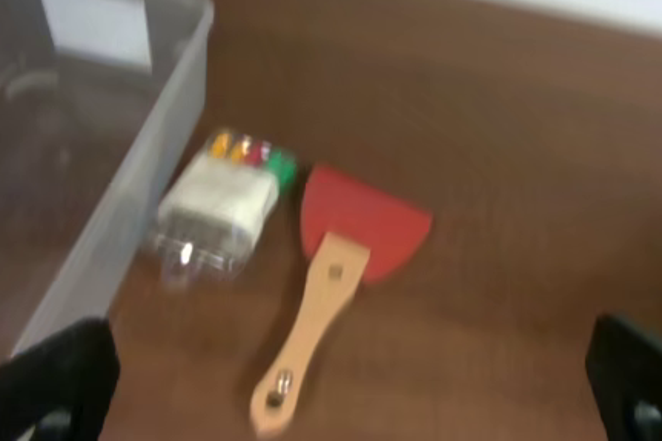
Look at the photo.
Give me the in-plane correction for aiming the gripper at the white label seen at (97, 17). (Unit: inches) Round it.
Left: 8 inches, up: 0 inches.
How far forward must the end effector still travel before its fingertips draw even with the wooden handle? (Unit: inches) Round it.
About 8 inches.
left or right to line up w/ the wooden handle?
Left.
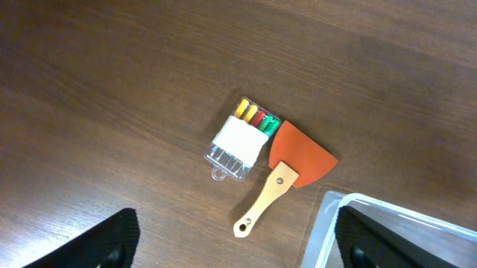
How far forward must the end effector still travel before its fingertips draw even with the wooden handle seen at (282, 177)? (Unit: inches) Round it.
About 9 inches.
left or right to line up w/ the wooden handle?
Right.
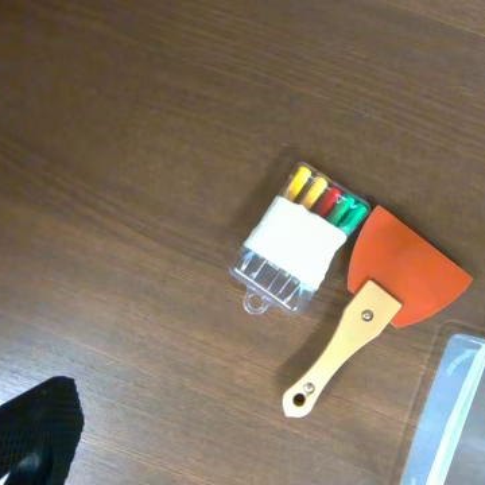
How far forward must the end effector still travel before its fingertips draw even with the wooden handle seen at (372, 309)? (Unit: inches) Round it.
About 9 inches.
left or right to line up w/ the wooden handle?
Right.
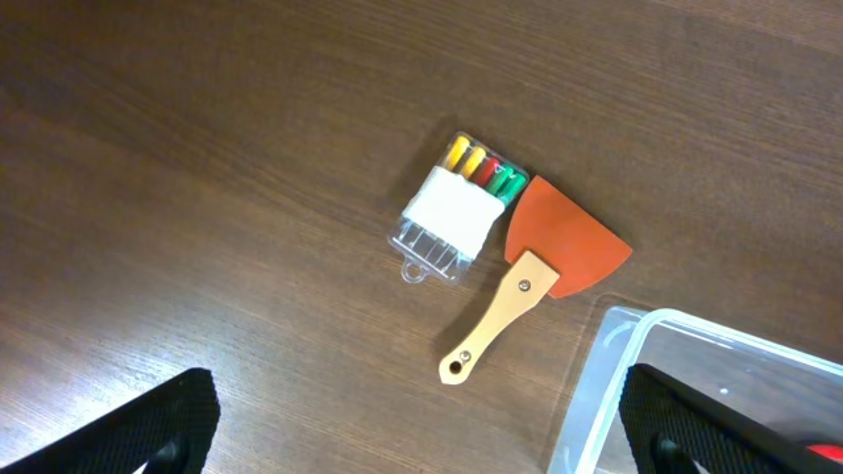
How far forward must the end effector still travel before its fingertips draw even with the wooden handle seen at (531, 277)? (Unit: inches) Round it.
About 9 inches.
left or right to line up w/ the wooden handle?
Right.
